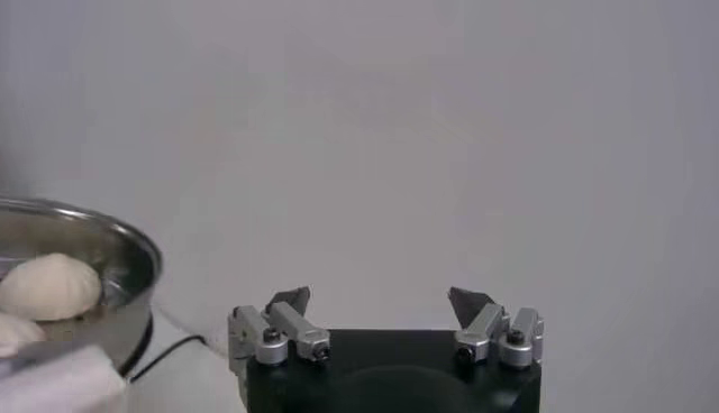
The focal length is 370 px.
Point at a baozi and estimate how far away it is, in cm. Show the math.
Pixel: (51, 288)
Opposite edges: (50, 255), (50, 320)
Size in pixels = 320 - 255 = 65 px
Real size ~ 6.2 cm
Depth = focal length * real size / size in pixels = 370 * 6.2 / 65 = 35.3 cm
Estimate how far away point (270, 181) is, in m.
0.506
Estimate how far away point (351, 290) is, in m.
0.466
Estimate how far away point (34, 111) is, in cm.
77.6
